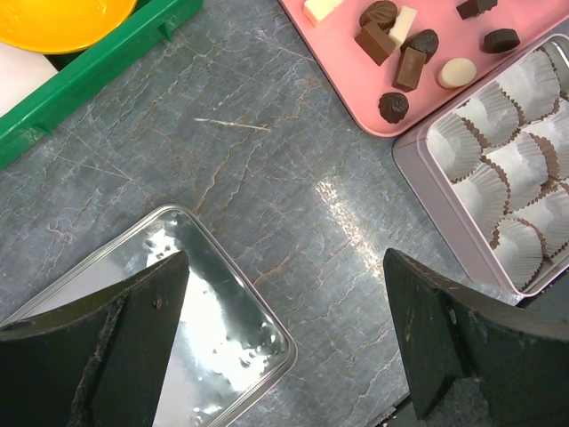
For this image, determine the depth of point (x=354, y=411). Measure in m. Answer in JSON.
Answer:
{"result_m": 0.336}
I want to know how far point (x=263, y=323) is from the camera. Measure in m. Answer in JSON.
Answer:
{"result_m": 0.317}
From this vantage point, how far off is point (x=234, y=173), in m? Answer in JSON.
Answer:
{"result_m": 0.314}
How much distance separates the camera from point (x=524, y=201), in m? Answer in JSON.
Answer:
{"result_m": 0.334}
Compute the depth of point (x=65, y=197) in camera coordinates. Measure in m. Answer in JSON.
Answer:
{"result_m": 0.288}
